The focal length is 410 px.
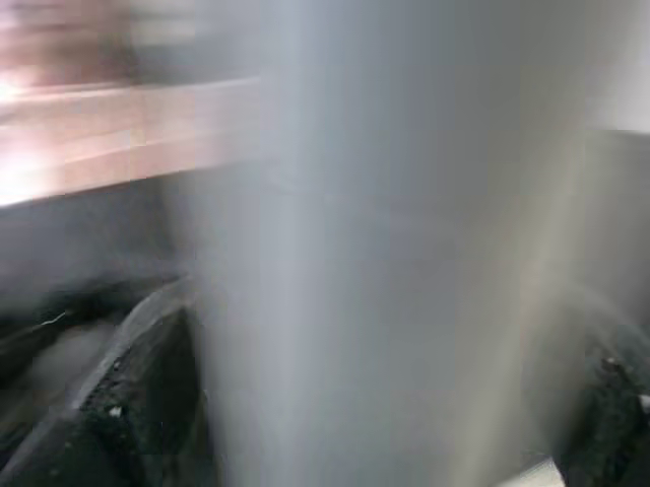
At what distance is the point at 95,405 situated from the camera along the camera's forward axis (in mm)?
62

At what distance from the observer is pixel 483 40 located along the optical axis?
0.386 ft

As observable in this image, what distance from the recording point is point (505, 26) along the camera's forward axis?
128 millimetres

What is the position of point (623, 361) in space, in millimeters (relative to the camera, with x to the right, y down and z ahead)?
(47, 19, 64)

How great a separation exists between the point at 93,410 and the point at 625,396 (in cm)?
8.1

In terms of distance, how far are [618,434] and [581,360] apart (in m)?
0.012

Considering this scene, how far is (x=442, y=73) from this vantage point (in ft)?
0.380

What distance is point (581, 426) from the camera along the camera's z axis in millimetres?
72

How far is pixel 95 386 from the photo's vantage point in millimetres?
64

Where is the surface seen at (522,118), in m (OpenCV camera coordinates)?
(0.060, -0.037, 0.124)

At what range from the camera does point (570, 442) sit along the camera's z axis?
73 mm

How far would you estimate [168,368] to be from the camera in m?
0.073

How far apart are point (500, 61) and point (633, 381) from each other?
91mm

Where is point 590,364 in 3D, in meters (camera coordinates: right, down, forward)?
(0.046, 0.022, 0.071)

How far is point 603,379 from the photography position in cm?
6.8
